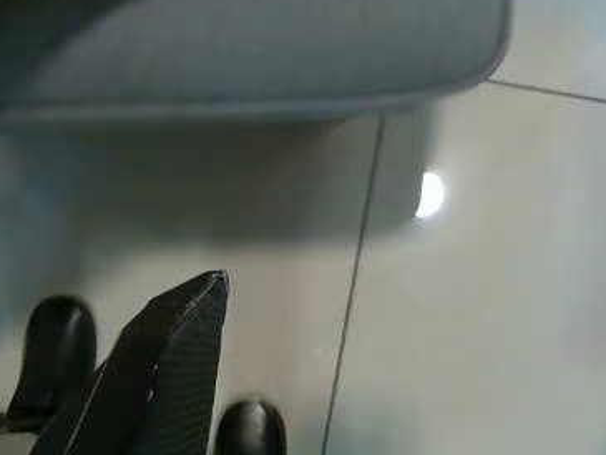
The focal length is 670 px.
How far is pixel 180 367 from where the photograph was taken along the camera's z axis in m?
0.091

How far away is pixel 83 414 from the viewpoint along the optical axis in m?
0.082

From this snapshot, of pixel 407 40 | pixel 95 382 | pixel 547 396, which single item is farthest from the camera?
pixel 547 396

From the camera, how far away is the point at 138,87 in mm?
279

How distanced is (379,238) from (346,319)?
82 millimetres

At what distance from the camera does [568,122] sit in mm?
621

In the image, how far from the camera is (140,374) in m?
0.084

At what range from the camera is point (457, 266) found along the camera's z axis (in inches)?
24.38

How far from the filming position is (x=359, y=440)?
61.5 cm

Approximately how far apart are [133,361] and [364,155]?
0.565 m

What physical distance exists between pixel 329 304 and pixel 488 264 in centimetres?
15.3

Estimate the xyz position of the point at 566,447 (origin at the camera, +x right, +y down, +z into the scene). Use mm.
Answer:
(241, 201, 596)

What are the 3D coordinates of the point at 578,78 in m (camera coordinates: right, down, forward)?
(0.267, -0.144, 0.623)

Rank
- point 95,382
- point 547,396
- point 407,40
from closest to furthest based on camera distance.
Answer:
point 95,382
point 407,40
point 547,396

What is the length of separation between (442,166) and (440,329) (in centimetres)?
15.3

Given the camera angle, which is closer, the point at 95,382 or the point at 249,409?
the point at 95,382

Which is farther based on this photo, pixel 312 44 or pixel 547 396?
pixel 547 396

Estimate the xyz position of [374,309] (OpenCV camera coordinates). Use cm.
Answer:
(6.7, 7.6, 62.4)

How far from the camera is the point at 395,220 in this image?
63.1cm

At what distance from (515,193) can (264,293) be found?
0.254m

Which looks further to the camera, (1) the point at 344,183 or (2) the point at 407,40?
(1) the point at 344,183

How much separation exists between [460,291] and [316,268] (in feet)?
0.448

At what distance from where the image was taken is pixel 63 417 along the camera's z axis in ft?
0.271
